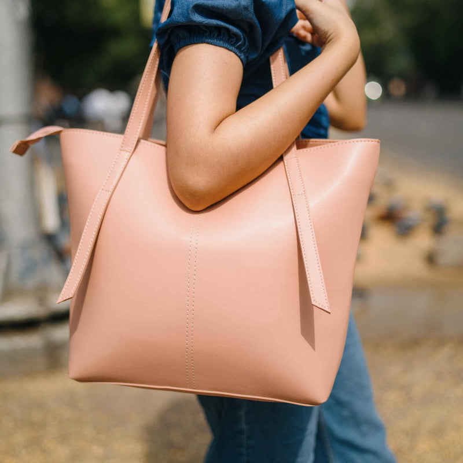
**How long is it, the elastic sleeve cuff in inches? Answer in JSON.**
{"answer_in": 4.1}

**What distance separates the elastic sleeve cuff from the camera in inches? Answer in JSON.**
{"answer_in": 36.2}

